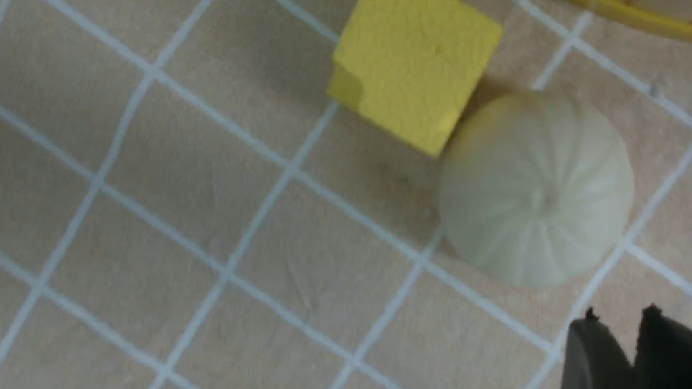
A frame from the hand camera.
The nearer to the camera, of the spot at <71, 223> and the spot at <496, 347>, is the spot at <496, 347>.
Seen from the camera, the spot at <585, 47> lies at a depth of 187 mm.
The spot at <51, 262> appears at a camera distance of 228 mm.
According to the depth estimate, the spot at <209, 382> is 217 mm from the camera.
